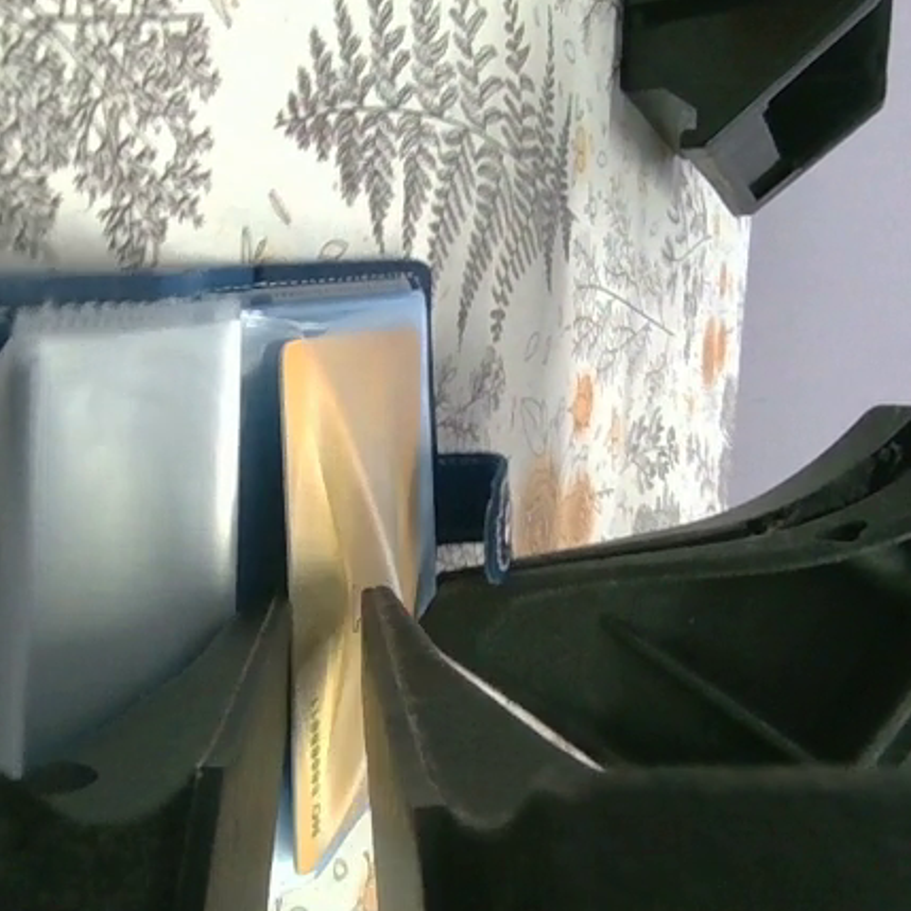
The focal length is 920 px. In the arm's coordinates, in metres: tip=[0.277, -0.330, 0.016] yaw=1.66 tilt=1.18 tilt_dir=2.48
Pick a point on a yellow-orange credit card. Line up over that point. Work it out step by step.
Yellow-orange credit card: pixel (351, 374)
Going straight down, the gripper lands at: (327, 604)
Offset right in the image ~ 0.005 m
Offset up in the image ~ 0.037 m
Image right, in the arm's axes = (cos(yaw), sin(yaw)) = (cos(1.66), sin(1.66)) = (-0.089, 0.996)
Image up, in the arm's axes = (-sin(yaw), cos(yaw)) = (-0.996, -0.089)
Move = offset right * image right + offset up * image up = 0.005 * (-0.089, 0.996) + 0.037 * (-0.996, -0.089) = (-0.037, 0.002) m
New position = tip + move = (0.277, -0.330) + (-0.037, 0.002) = (0.240, -0.328) m
Distance to move = sqrt((-0.037)**2 + 0.002**2) = 0.037 m
Lined up before the move (within 0.02 m)? 0.037 >= 0.02, so no
